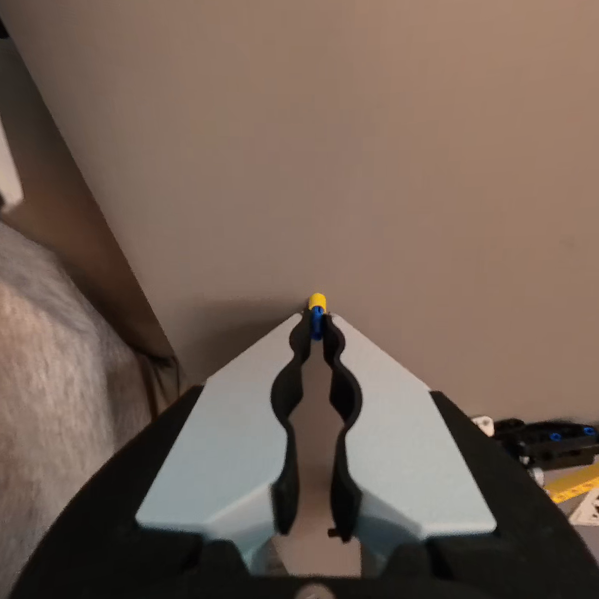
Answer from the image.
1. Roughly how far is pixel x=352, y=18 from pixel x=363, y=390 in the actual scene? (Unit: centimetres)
10.3 cm
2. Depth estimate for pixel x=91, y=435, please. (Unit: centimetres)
That's 18.5 cm.
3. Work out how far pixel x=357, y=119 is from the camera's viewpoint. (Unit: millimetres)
Roughly 127 mm from the viewpoint.
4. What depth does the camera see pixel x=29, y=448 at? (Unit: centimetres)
It's roughly 17.2 cm from the lens.
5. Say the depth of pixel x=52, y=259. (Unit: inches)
It's 8.1 in away.
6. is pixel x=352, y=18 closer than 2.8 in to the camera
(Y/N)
N
